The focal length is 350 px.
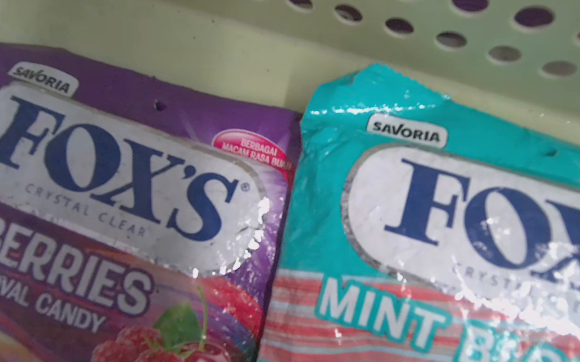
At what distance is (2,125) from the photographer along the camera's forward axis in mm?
123

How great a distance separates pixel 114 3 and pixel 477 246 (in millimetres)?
149

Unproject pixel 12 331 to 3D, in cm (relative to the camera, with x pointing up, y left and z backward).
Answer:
(-4.5, 8.7, -11.3)

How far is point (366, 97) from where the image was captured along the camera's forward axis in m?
0.112

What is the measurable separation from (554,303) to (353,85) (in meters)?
0.080

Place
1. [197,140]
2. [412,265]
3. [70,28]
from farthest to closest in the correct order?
[70,28]
[197,140]
[412,265]

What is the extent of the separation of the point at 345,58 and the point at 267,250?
6.8 centimetres

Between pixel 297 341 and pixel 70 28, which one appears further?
pixel 70 28

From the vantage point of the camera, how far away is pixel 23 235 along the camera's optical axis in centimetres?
11.6

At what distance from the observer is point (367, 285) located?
9.4 centimetres

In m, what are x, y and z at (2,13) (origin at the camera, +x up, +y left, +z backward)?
(0.061, 0.111, -0.146)

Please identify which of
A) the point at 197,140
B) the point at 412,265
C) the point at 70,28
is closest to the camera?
the point at 412,265

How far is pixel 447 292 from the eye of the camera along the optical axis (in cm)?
9.0

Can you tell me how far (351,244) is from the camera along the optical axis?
9.7 cm

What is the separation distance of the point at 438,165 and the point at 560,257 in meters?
0.038

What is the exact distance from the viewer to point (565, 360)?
0.084 metres

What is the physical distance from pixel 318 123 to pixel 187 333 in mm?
72

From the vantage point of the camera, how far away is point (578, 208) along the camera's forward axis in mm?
89

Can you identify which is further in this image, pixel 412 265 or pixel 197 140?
pixel 197 140

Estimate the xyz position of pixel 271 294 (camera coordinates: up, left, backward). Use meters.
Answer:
(-0.032, 0.005, -0.102)

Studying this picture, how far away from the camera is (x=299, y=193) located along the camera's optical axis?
10.6cm

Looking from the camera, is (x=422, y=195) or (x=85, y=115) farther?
(x=85, y=115)

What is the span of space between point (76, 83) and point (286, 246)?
0.295 feet
